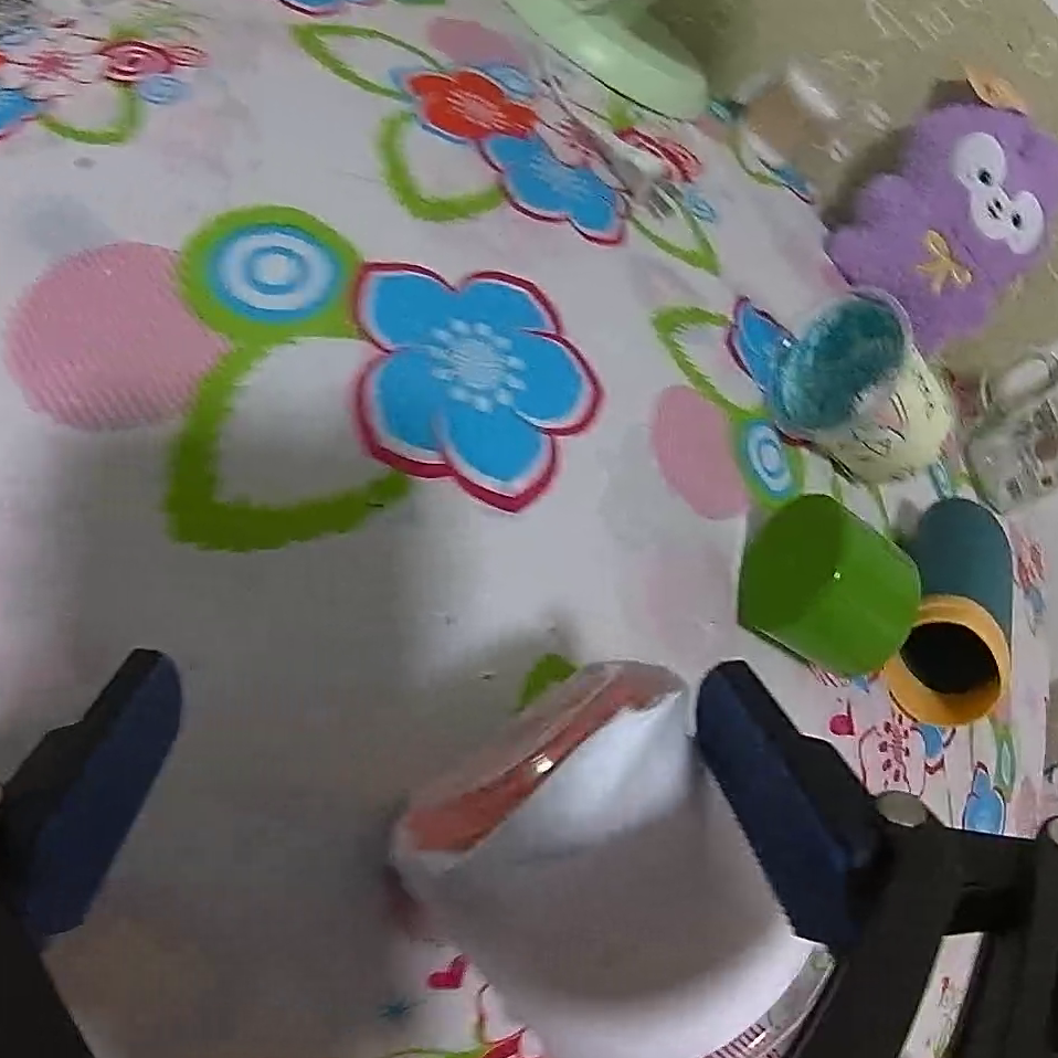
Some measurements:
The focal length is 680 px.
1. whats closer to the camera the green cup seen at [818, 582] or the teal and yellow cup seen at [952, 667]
Going with the green cup.
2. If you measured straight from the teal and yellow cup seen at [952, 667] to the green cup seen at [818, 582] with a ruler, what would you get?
Close to 152 millimeters.
